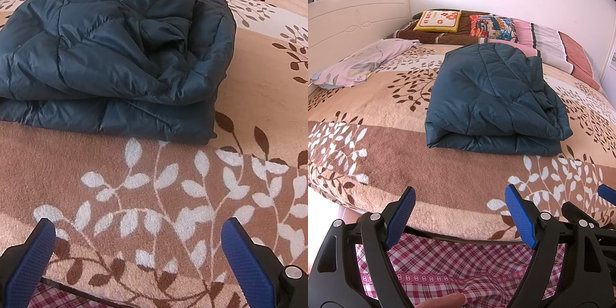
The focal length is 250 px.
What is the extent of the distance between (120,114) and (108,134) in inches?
0.98

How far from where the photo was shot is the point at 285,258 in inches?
7.85

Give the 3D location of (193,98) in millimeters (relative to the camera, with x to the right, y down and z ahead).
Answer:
(31, -43, 188)

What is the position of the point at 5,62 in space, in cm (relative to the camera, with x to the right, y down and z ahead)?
(-14.6, -9.2, 20.0)

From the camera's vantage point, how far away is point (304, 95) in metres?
0.327

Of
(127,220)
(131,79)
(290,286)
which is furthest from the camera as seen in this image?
(127,220)

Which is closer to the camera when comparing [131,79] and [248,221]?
[131,79]

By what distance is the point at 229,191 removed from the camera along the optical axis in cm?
23.5

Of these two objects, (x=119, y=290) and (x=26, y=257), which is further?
(x=119, y=290)

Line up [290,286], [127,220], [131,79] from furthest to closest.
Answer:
[127,220]
[131,79]
[290,286]

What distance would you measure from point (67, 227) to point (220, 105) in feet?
0.736

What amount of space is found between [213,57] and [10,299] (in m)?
0.225

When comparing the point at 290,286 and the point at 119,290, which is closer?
the point at 290,286

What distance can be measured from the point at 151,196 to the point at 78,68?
0.437ft

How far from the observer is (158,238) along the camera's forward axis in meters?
0.211

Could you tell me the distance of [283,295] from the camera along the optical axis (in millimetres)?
63

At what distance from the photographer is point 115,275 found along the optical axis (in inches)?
7.61

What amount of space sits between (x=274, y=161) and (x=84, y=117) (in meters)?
0.210

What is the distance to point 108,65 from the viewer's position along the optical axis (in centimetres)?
18.7

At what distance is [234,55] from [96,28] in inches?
10.04

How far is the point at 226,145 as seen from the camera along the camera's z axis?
0.262m

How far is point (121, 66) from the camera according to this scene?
18.6 cm

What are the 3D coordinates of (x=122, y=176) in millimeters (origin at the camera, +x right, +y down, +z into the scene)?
(-31, 22, 241)
